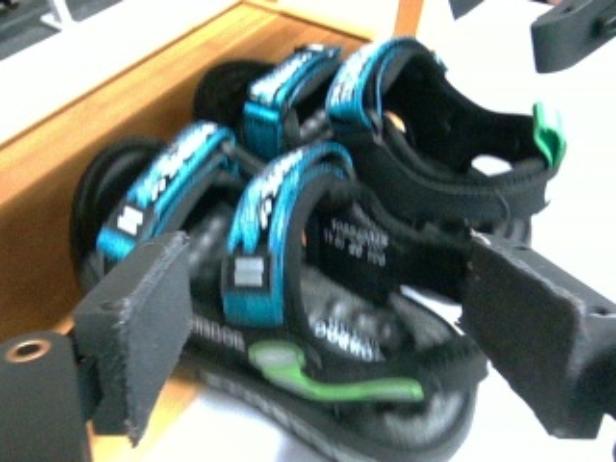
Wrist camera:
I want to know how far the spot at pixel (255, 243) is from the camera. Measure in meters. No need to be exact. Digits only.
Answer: 0.14
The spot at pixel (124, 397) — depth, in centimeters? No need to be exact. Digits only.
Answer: 7
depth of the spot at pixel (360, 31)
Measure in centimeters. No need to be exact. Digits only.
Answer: 36
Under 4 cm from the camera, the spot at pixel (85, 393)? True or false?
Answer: false
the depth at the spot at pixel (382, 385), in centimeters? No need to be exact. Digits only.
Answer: 14
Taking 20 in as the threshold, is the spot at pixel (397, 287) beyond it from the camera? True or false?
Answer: false
